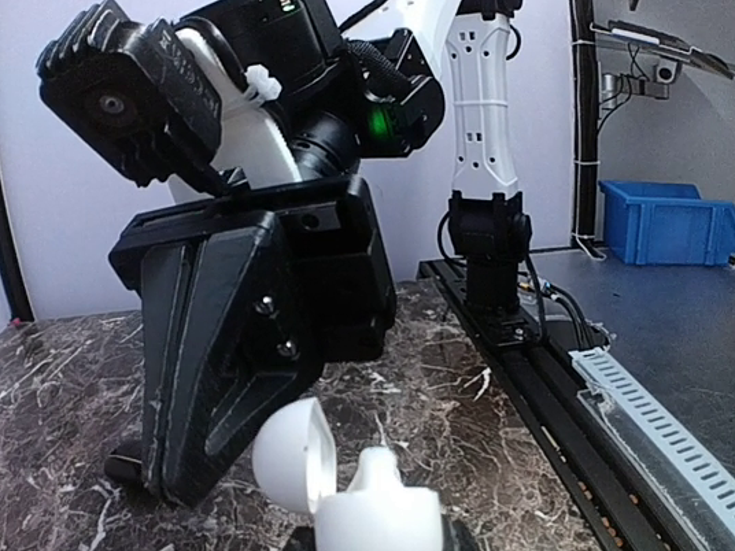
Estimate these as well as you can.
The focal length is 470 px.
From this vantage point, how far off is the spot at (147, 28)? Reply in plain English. Close to 9.6 cm.
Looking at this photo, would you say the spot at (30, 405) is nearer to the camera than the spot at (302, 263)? nope
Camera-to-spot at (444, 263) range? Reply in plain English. Approximately 74.4 cm.
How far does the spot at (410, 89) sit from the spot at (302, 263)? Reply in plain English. That's roughly 13.9 cm.
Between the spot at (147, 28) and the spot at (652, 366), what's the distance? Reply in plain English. About 48.0 cm apart.
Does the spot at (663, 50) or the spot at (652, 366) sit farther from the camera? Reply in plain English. The farther one is the spot at (663, 50).
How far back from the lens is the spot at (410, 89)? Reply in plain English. 24.7 cm from the camera.
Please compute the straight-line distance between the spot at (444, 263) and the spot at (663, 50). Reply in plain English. Approximately 49.9 cm.
